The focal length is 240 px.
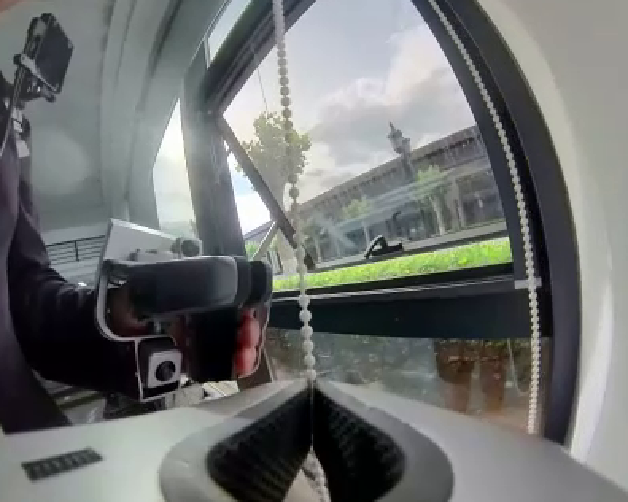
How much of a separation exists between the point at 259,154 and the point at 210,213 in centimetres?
27.9

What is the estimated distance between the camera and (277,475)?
2.84 inches

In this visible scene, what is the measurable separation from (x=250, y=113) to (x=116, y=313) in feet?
2.744

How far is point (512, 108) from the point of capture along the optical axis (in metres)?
0.201

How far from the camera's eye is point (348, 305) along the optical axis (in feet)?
1.488

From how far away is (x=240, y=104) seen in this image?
78.7 cm

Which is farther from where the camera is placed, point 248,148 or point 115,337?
point 248,148

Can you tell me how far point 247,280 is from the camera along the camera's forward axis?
116 millimetres

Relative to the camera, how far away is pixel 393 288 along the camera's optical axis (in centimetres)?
40.4

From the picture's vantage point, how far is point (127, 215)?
270.6cm

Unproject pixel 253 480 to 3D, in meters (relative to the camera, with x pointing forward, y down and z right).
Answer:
(0.062, 0.079, -0.021)

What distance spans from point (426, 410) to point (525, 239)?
28.0cm

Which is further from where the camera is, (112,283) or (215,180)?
(215,180)

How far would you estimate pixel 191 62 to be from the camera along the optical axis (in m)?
0.761

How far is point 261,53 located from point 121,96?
4.956ft

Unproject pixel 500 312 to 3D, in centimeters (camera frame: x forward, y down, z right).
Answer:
(27.4, 8.0, 25.4)

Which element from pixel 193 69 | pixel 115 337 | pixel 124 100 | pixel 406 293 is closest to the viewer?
pixel 115 337

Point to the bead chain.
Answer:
[291, 180]
